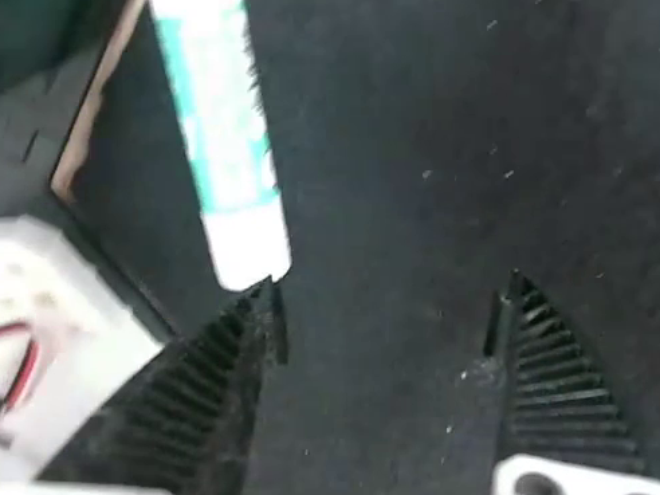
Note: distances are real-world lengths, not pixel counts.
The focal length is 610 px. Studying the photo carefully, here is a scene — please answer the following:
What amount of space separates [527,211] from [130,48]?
0.122 m

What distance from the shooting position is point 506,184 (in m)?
0.179

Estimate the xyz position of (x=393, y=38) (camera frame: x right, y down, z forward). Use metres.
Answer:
(0.017, -0.055, 0.158)

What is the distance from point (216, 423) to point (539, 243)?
128 millimetres

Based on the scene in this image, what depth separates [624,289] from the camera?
0.200m

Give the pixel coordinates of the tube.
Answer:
(212, 118)

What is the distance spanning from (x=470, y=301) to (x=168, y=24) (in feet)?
0.398

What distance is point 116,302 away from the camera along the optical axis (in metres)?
0.178

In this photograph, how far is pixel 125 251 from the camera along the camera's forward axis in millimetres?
176

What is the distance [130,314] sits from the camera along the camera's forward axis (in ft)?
0.594

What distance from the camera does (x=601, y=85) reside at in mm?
170

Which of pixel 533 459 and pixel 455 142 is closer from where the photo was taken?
pixel 533 459

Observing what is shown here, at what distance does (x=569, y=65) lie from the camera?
167 mm

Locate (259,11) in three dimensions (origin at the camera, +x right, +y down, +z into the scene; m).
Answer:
(-0.018, -0.060, 0.152)

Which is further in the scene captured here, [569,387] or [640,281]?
[640,281]

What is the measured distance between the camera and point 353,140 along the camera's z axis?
6.62 inches

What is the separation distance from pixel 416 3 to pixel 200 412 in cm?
11.5
